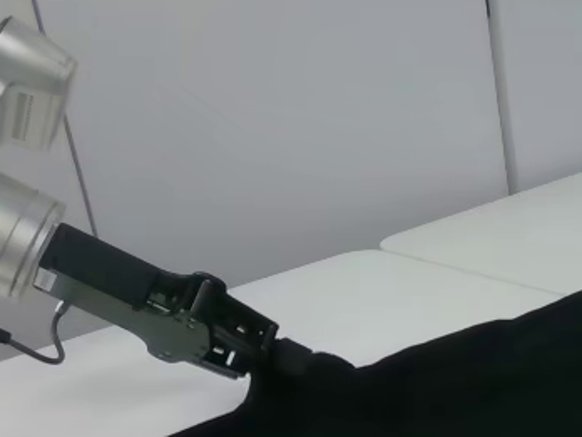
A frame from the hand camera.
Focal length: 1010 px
If you measured from the camera, would point (422,151) or point (56,277) be closer?

That would be point (56,277).

If you measured from the camera, would point (213,200) or point (524,300) be closer?

That would be point (524,300).

How far apart, point to point, are point (422,151) and point (290,4)?

The distance is about 18.9 cm.

Give me the range from the camera to point (239,262).

That's 93.8 cm.

From the camera, how far is point (290,4)?

It's about 90.7 cm away.

the depth at point (400,44)?

About 94.6 cm from the camera.

What distance separates point (239,262) from point (400,44)?

Looks like 25.1 cm.

